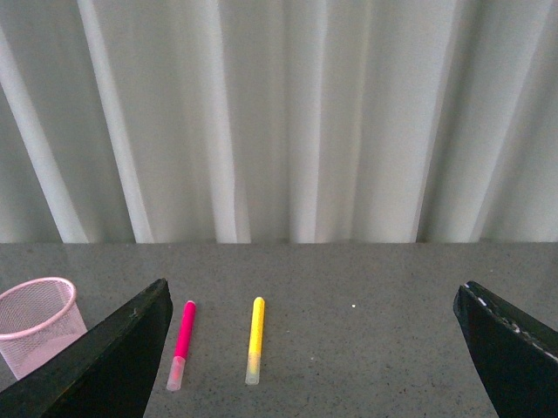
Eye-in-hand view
Lining up the fingers on the pink pen at (181, 344) means moving them 12.9 centimeters to the left and 28.5 centimeters down.
The fingertips would draw even with the pink pen at (181, 344) after a forward move of 21.3 centimeters.
